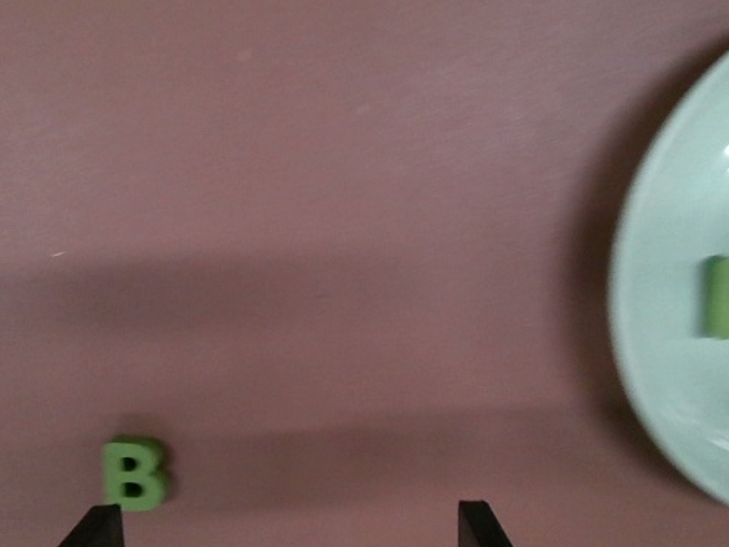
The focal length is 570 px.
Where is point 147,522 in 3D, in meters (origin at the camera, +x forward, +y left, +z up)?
(0.239, 0.095, -0.110)

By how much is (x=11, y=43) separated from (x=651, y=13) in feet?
0.790

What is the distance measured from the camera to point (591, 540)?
0.796 feet

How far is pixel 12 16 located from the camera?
21.3 cm

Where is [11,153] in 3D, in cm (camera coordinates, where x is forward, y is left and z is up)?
(21.9, 14.0, 4.8)

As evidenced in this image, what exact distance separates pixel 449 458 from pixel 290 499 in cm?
7.0

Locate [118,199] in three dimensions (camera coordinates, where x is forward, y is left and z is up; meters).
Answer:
(0.222, 0.098, 0.029)

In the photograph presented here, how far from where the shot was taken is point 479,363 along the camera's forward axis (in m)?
0.232

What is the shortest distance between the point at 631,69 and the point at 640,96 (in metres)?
0.010

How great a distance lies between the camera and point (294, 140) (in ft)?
0.724

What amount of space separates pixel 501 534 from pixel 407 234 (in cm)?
12.5

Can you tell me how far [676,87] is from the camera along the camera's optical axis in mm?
221

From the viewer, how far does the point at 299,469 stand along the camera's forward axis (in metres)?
0.237

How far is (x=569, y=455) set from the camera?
0.238 meters

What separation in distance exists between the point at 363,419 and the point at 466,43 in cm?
15.2

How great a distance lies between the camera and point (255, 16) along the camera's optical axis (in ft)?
0.707

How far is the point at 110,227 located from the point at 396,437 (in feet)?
0.475

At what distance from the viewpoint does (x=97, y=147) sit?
0.719ft
